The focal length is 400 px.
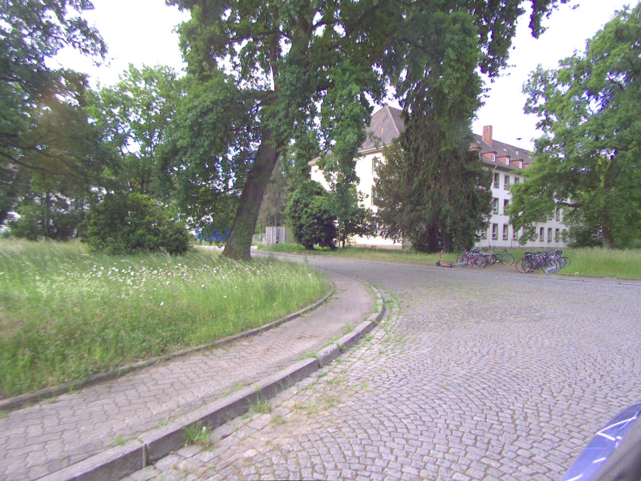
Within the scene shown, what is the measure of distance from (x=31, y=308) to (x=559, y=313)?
9.69 meters

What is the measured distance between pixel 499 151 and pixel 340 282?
60.0 meters

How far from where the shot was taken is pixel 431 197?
101 ft

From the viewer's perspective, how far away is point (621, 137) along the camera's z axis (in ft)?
118

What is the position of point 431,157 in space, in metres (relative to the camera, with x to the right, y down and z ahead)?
(8.23, -5.94, 30.26)

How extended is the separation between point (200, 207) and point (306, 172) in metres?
8.55

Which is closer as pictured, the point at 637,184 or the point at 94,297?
the point at 94,297

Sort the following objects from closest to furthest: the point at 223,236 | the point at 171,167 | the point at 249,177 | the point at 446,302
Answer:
the point at 446,302, the point at 171,167, the point at 249,177, the point at 223,236

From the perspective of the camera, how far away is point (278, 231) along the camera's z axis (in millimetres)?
50191

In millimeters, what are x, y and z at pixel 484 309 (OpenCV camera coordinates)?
(3685, 1488, 9307)

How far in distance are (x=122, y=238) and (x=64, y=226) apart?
19400 millimetres

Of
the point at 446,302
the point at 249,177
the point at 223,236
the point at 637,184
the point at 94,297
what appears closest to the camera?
the point at 94,297

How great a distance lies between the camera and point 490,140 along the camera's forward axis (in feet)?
220

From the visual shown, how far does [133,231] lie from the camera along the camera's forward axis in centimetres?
2091

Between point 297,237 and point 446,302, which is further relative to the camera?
point 297,237

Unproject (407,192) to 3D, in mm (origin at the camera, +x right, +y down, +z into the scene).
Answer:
(6758, -3627, 31676)

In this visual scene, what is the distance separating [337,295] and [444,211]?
21.6 metres

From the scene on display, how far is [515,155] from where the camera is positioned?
67875 millimetres

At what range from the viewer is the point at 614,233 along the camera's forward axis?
3814 centimetres

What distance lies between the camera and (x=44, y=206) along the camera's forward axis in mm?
37339

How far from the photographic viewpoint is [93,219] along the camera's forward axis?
22.3 metres

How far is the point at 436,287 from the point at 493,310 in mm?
4037

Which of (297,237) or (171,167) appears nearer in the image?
(171,167)
